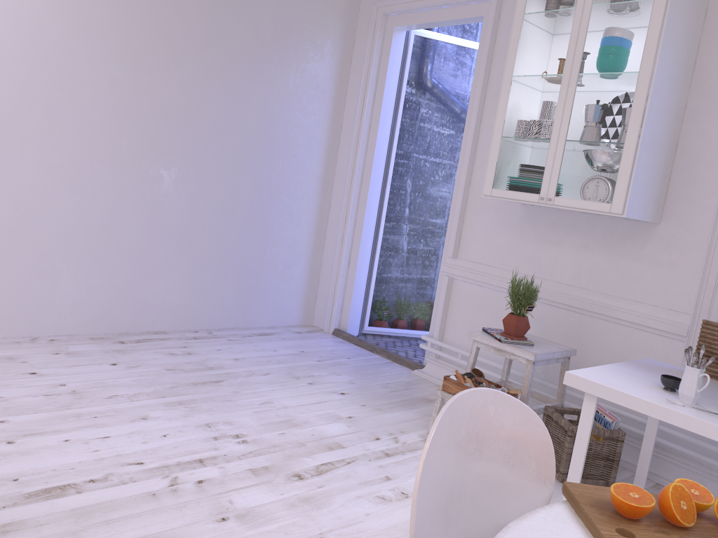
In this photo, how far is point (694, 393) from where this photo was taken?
2.15 m

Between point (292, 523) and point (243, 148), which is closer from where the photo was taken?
point (292, 523)

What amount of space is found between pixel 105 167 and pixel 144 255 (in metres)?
0.62

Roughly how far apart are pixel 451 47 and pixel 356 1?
0.82 metres

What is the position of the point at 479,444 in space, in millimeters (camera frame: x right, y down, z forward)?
(237, 345, 1220)

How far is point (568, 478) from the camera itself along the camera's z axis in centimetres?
239

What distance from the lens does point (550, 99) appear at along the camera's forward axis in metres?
3.14

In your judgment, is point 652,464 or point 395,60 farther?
point 395,60

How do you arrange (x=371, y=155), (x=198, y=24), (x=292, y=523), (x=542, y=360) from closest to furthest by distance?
(x=292, y=523) < (x=542, y=360) < (x=198, y=24) < (x=371, y=155)

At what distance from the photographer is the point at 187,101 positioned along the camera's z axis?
4078 millimetres

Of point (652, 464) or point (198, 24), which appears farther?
point (198, 24)

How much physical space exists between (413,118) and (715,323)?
2.87m

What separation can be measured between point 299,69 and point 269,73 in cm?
26

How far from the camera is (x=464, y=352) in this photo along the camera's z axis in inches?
154

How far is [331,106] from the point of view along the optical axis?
4845 mm

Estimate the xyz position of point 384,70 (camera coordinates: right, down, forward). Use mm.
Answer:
(193, -1495, 4677)

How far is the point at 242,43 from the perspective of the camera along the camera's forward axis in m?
4.25

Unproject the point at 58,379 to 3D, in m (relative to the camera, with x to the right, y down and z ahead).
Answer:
(-1.52, 0.56, 3.14)

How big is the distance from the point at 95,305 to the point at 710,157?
3.57m

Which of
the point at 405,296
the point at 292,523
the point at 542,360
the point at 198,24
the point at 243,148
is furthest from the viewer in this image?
the point at 405,296

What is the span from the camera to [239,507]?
2.22m

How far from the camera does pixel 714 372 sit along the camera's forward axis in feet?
8.62

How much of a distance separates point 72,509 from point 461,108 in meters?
3.99
